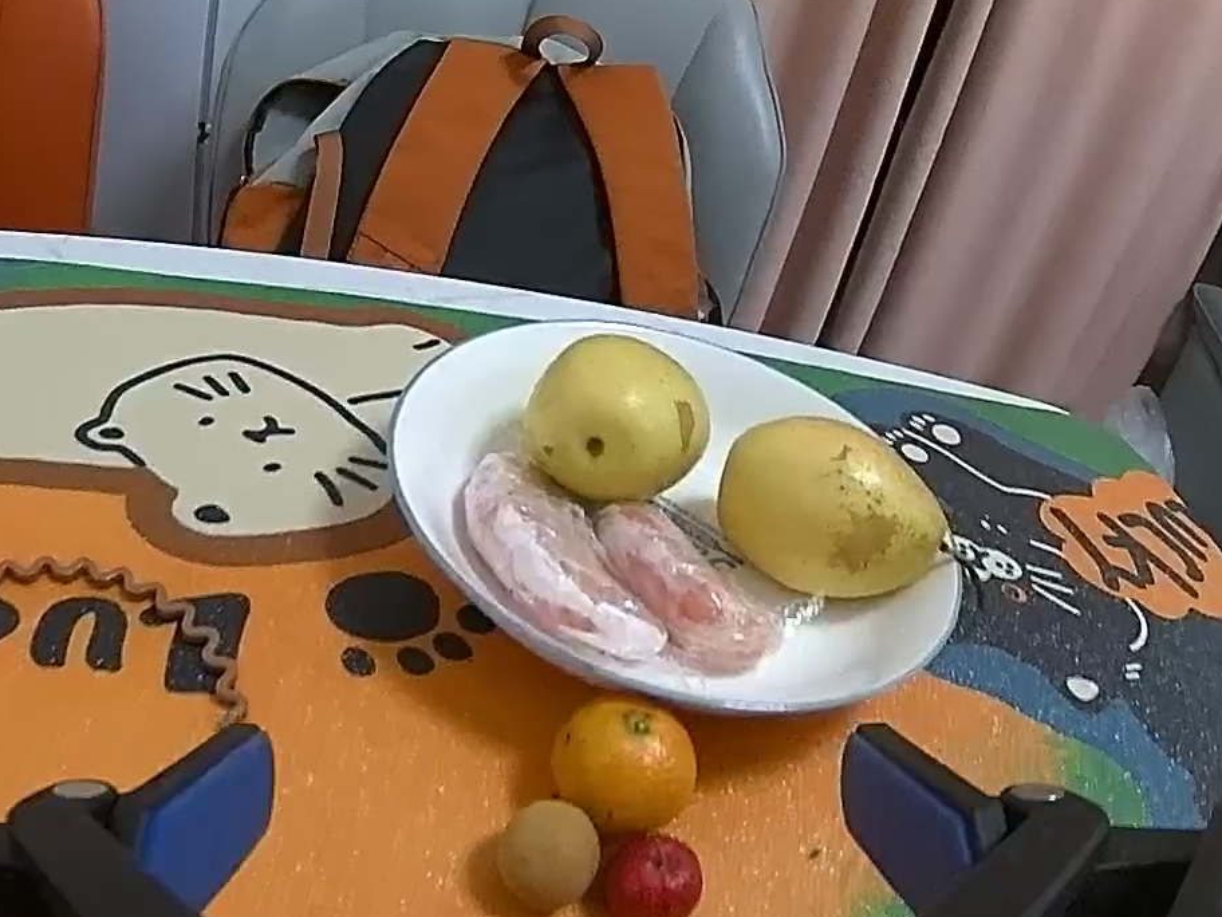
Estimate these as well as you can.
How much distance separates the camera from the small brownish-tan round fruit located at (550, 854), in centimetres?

23.9 centimetres

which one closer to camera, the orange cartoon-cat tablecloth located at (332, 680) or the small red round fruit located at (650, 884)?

The small red round fruit

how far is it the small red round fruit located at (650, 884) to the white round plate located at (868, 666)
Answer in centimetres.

11.0 centimetres

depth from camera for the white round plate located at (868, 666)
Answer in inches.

12.1 inches

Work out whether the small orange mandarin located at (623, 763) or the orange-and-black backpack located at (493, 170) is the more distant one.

The orange-and-black backpack

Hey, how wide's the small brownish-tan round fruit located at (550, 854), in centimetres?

2.7 centimetres

